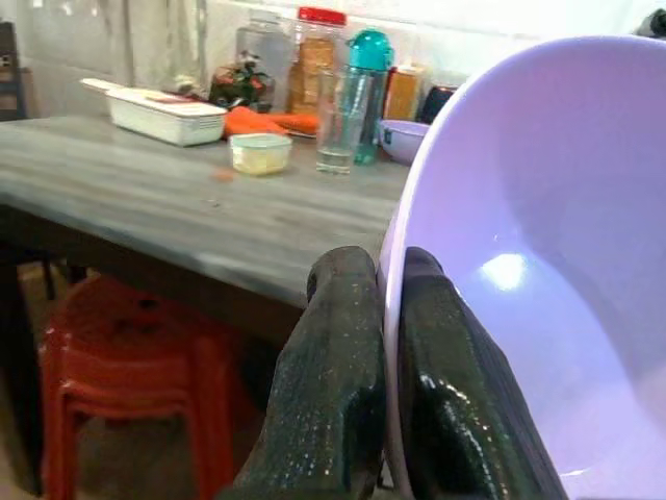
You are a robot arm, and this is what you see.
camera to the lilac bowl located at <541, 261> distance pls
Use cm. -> 13.7
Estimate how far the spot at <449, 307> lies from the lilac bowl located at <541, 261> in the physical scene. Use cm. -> 8.5
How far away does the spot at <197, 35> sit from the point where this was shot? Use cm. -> 104.8
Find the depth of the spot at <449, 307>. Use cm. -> 6.8
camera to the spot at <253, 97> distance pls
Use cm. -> 89.7
